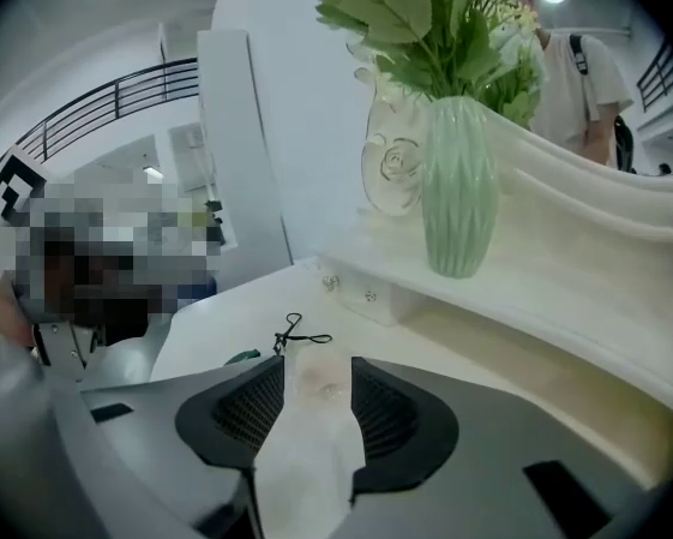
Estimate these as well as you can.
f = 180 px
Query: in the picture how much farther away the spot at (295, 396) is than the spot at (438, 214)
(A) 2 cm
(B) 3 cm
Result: (B)
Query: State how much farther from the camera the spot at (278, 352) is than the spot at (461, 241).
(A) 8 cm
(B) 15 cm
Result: (A)
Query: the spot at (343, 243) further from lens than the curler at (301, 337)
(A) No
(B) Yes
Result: (B)
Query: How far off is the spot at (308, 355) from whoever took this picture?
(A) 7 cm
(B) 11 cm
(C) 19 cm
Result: (C)
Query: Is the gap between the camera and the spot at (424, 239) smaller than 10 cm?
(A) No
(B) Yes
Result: (A)
